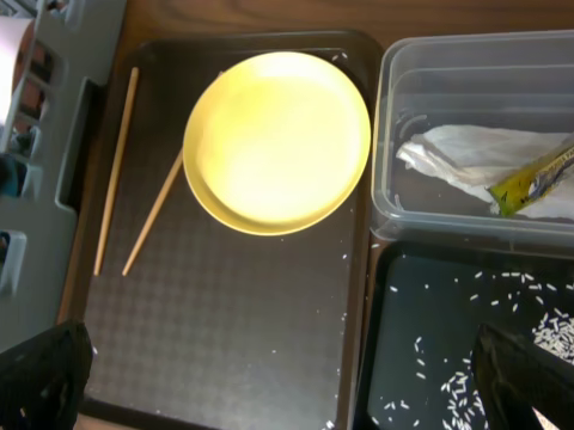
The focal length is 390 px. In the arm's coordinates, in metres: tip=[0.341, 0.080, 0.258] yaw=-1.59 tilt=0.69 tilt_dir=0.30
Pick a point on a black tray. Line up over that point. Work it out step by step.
Black tray: pixel (225, 327)
Where the gripper would land: (351, 316)
Offset right in the image: about -0.119 m
Offset up in the image: about -0.012 m
Image right, in the arm's axes = (cos(yaw), sin(yaw)) = (cos(-1.59), sin(-1.59)) = (-0.019, -1.000)
Image up, in the arm's axes = (-sin(yaw), cos(yaw)) = (1.000, -0.019)
Move = offset right * image right + offset up * image up = -0.119 * (-0.019, -1.000) + (-0.012) * (1.000, -0.019) = (-0.010, 0.119) m
Target = tip + move = (0.341, 0.080) + (-0.010, 0.119) = (0.331, 0.199) m
Distance to move = sqrt((-0.010)^2 + 0.119^2) = 0.119 m
Already lined up (within 0.02 m)? 0.119 >= 0.02, so no
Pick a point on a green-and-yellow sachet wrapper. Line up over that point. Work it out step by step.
Green-and-yellow sachet wrapper: pixel (527, 185)
Where the gripper would land: (351, 316)
Offset right in the image: about 0.139 m
Offset up in the image: about 0.102 m
Image right, in the arm's axes = (cos(yaw), sin(yaw)) = (cos(-1.59), sin(-1.59)) = (-0.019, -1.000)
Image up, in the arm's axes = (-sin(yaw), cos(yaw)) = (1.000, -0.019)
Move = offset right * image right + offset up * image up = 0.139 * (-0.019, -1.000) + 0.102 * (1.000, -0.019) = (0.099, -0.141) m
Target = tip + move = (0.341, 0.080) + (0.099, -0.141) = (0.440, -0.061) m
Distance to move = sqrt(0.099^2 + (-0.141)^2) = 0.172 m
Already lined up (within 0.02 m)? 0.172 >= 0.02, so no
